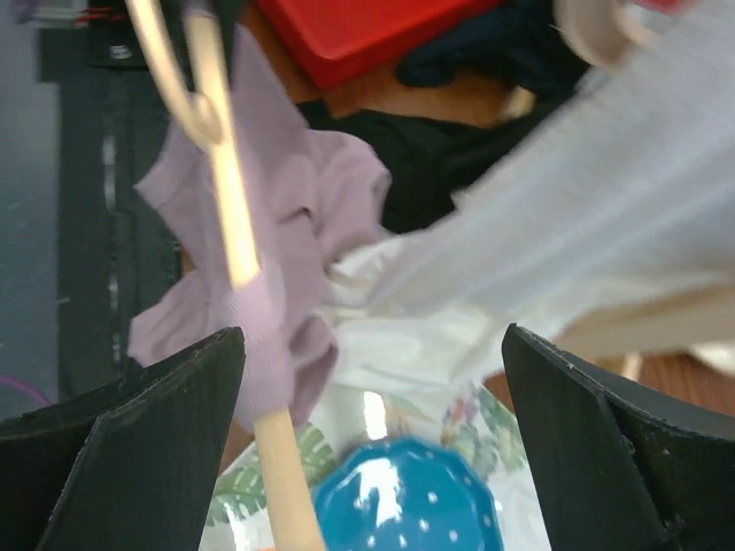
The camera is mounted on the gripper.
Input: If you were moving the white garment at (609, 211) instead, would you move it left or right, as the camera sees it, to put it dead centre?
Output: Left
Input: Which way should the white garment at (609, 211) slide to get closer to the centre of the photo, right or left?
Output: Left
